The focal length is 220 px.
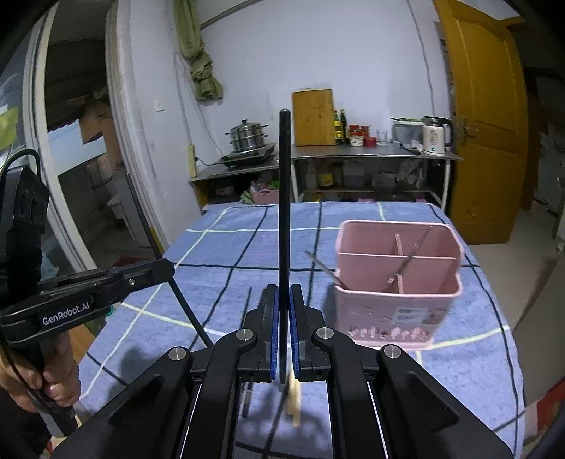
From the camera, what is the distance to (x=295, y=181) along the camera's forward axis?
1.32 meters

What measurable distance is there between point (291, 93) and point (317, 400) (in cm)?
174.4

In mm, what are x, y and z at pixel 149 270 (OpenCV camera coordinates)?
(-95, 24, 137)

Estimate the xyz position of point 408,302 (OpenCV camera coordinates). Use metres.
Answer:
(0.130, 0.066, 0.188)

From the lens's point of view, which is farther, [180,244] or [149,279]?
[180,244]

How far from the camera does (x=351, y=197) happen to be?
158.8 cm

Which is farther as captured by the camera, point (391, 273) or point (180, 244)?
point (180, 244)

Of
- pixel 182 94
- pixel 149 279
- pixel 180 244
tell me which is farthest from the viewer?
pixel 182 94

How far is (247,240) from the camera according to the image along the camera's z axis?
0.53m

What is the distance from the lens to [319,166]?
151.7cm

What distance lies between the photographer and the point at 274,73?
131.4 cm

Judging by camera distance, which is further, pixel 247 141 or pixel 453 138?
pixel 247 141

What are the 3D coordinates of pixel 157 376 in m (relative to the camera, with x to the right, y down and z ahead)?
(-0.041, 0.046, 0.053)

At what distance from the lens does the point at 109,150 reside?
6.581ft

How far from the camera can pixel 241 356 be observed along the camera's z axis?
7.0 centimetres

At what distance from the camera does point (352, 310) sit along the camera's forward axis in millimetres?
222

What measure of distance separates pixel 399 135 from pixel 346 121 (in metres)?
0.40

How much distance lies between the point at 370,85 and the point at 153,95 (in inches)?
58.77

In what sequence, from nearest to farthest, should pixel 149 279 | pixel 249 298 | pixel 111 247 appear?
pixel 149 279, pixel 249 298, pixel 111 247

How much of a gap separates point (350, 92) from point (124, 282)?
1703 mm

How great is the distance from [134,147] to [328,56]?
1.47 m

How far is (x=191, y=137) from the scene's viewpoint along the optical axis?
4.567 ft

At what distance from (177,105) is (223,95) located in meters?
0.44
